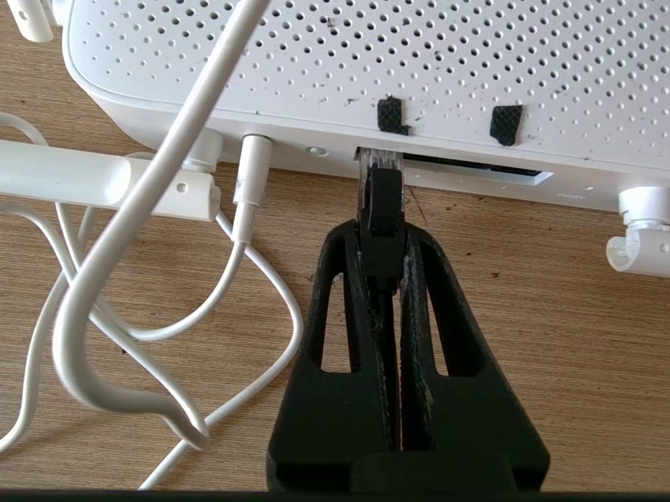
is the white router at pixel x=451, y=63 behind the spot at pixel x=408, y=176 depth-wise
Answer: no
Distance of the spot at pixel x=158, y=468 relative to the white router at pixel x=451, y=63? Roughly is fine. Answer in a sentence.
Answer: The white router at pixel x=451, y=63 and the spot at pixel x=158, y=468 sit about 16 cm from each other.
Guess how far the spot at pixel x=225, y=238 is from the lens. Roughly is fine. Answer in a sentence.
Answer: The spot at pixel x=225, y=238 appears at a camera distance of 17 cm.
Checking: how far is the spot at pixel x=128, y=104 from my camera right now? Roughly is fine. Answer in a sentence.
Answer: The distance between the lens and the spot at pixel x=128, y=104 is 14 cm.
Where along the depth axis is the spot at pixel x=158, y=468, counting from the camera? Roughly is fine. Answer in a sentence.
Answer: The distance between the lens and the spot at pixel x=158, y=468 is 15 cm.
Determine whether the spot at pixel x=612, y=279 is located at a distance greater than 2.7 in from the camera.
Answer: yes
